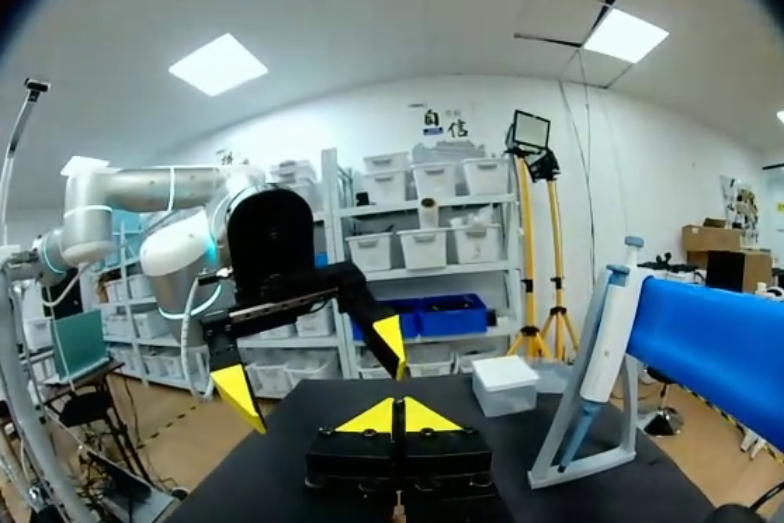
Measured side to side, is the white box at 425,246 larger than 0.2 metres? Yes or no?
Answer:
Yes.
